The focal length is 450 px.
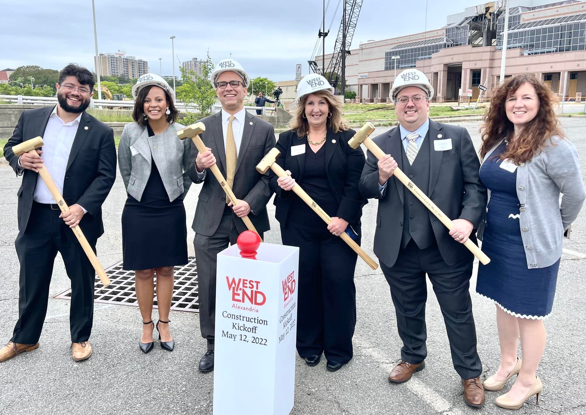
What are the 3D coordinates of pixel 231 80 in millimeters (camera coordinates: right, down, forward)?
(-480, -991, 3519)

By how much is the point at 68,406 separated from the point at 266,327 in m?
1.51

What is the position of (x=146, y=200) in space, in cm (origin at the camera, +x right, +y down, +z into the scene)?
(-117, -5, 359)

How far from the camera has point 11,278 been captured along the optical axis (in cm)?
500

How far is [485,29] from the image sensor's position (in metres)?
59.1

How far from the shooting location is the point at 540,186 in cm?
278

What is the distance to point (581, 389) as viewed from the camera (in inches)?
122

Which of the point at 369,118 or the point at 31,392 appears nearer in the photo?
the point at 31,392

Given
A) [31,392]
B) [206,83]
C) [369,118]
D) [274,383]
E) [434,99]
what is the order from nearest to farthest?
[274,383]
[31,392]
[206,83]
[369,118]
[434,99]

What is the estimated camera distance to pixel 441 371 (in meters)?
3.39

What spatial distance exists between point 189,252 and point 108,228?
1.84 m

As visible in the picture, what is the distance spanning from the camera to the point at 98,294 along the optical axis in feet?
15.6

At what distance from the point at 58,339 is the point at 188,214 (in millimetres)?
4030

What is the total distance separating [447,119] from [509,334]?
2332 cm

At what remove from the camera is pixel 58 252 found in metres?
5.73

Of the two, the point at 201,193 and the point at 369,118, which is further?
the point at 369,118

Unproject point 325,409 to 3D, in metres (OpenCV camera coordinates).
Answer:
(0.21, 1.31, 2.94)

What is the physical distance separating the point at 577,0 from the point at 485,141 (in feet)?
245

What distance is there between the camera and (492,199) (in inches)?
119

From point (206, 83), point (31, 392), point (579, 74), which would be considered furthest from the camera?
point (579, 74)

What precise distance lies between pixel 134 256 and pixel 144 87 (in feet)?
4.38

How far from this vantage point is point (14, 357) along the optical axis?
3531mm

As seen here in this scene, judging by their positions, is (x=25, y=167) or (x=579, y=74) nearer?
(x=25, y=167)
